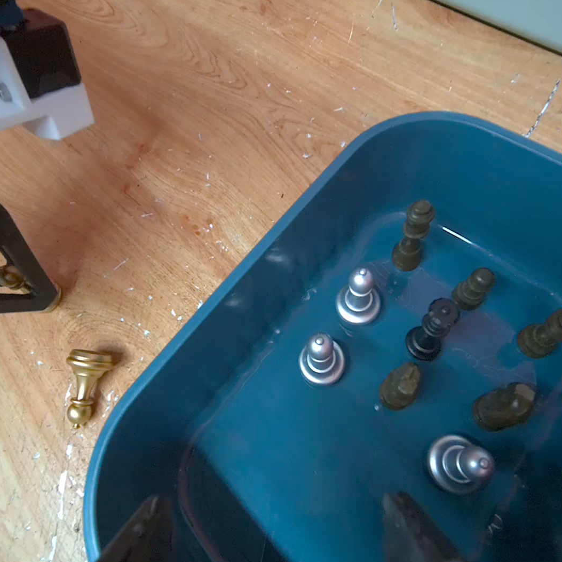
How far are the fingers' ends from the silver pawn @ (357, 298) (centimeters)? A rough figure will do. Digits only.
13
